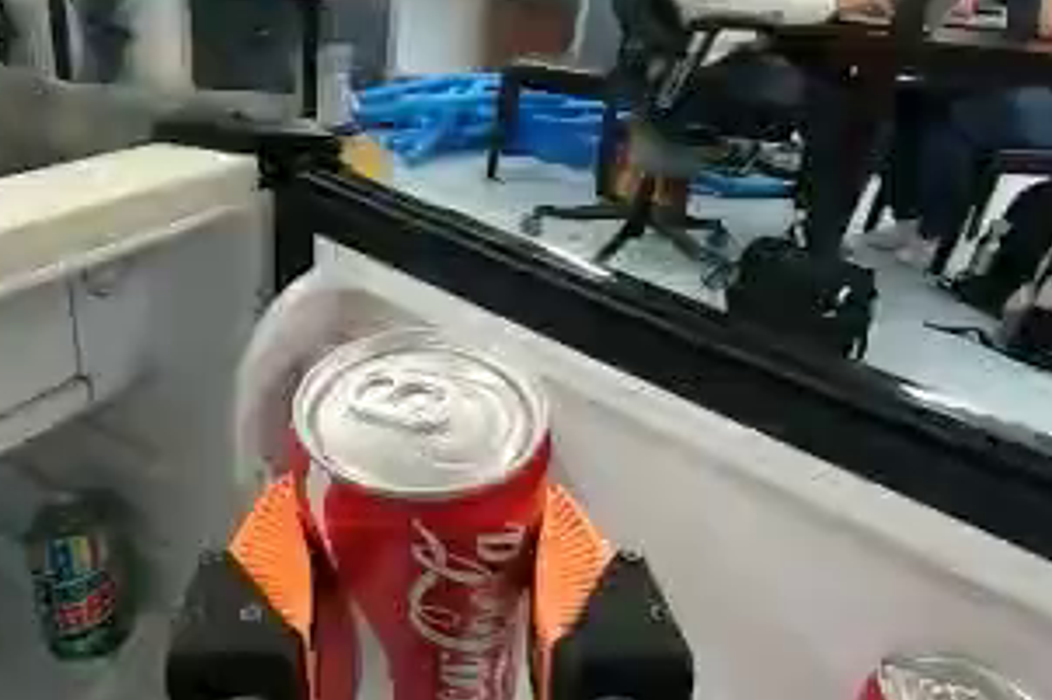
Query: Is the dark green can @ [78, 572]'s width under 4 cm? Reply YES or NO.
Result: NO.
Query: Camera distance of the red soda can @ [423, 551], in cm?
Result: Approximately 16.9 cm.
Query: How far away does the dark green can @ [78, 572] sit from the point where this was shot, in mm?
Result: Approximately 582 mm.
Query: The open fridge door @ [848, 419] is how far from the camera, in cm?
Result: Approximately 29.1 cm.
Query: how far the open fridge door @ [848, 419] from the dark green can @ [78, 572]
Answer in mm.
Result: Approximately 502 mm.
